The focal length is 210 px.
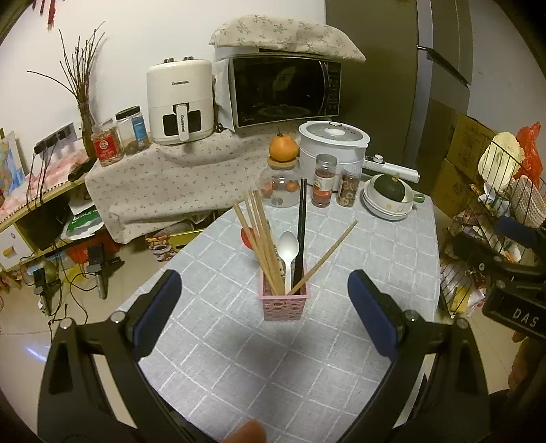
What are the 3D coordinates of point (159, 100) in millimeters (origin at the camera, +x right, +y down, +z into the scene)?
(-335, -368, 541)

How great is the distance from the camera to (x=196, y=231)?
726 mm

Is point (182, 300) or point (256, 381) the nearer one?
point (256, 381)

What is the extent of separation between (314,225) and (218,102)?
1.774ft

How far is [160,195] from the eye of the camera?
68.5 cm

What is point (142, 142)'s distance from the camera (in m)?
0.60

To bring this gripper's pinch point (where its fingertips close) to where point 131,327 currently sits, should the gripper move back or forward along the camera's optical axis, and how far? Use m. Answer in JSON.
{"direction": "back", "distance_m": 0.068}

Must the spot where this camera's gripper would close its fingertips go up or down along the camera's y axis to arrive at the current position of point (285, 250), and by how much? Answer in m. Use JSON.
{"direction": "down", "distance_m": 0.023}

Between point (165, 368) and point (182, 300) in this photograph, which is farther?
point (182, 300)

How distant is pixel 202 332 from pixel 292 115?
2.367 ft

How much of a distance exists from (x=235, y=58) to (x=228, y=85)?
95mm

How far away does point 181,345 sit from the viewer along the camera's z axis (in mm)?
310

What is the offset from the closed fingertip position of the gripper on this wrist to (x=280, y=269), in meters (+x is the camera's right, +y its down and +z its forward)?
(0.027, 0.056, 0.211)

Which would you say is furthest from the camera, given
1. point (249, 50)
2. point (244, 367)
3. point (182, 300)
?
point (249, 50)

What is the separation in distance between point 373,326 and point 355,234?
0.47m

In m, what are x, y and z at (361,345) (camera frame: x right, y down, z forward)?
(0.178, 0.239, 0.300)

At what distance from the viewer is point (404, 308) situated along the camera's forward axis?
0.34 meters

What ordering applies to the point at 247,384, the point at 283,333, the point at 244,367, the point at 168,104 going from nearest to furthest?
the point at 247,384
the point at 244,367
the point at 283,333
the point at 168,104

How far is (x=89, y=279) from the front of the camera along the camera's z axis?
663 mm

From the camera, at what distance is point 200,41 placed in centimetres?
64.7

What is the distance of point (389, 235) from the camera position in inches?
19.73

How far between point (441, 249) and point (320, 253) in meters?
0.56

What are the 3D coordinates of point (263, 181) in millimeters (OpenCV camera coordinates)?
(-2, -97, 594)

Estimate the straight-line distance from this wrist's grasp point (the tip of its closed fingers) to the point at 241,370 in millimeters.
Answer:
276

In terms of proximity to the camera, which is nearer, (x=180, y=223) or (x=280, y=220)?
(x=280, y=220)

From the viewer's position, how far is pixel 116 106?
646mm

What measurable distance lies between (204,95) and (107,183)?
447 mm
